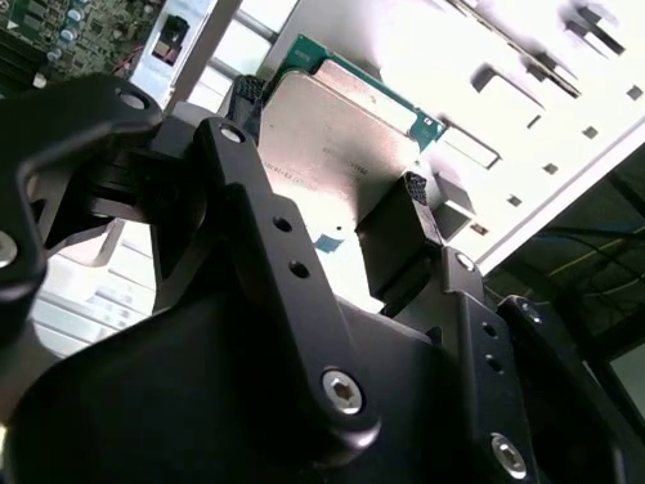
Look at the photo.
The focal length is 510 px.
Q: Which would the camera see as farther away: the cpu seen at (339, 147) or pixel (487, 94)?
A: Pixel (487, 94)
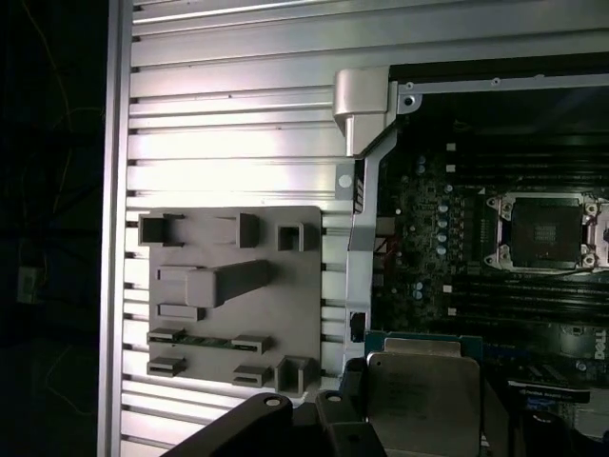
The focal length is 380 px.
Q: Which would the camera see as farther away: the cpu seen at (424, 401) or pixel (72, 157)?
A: Pixel (72, 157)
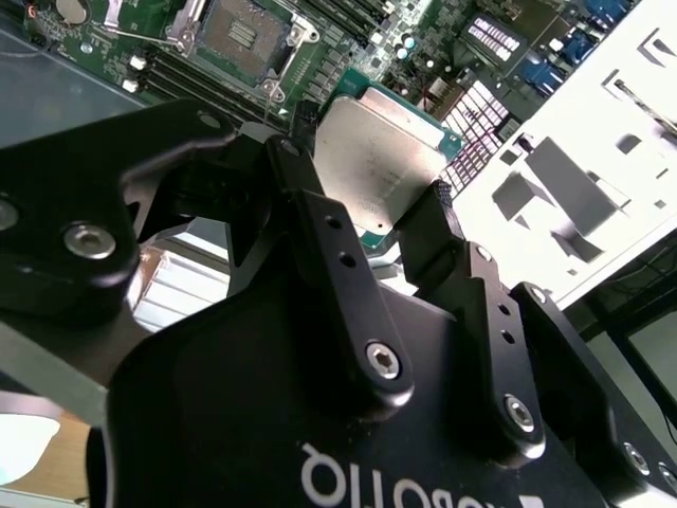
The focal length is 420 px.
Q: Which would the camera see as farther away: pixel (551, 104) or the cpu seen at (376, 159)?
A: Pixel (551, 104)
